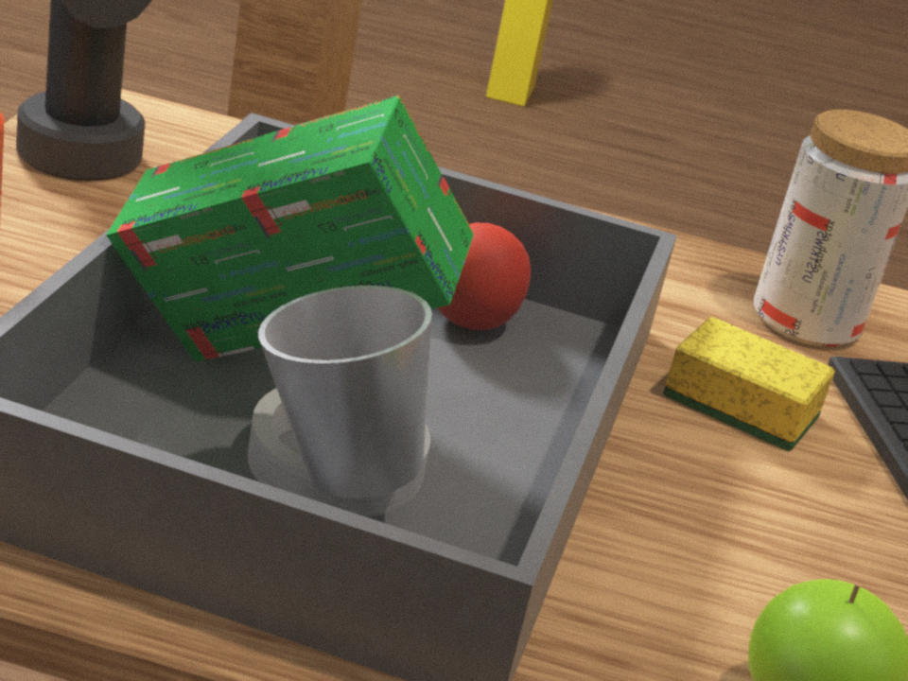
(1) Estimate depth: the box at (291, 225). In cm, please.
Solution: 84.2
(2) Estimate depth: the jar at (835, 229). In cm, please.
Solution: 104.6
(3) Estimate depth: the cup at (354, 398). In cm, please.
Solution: 75.0
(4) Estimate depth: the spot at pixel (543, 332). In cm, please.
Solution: 103.5
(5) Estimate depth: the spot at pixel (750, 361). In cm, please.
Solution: 97.9
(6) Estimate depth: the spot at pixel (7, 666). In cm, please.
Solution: 184.4
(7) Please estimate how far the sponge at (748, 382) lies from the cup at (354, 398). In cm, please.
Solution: 31.1
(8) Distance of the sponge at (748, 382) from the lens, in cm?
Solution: 96.3
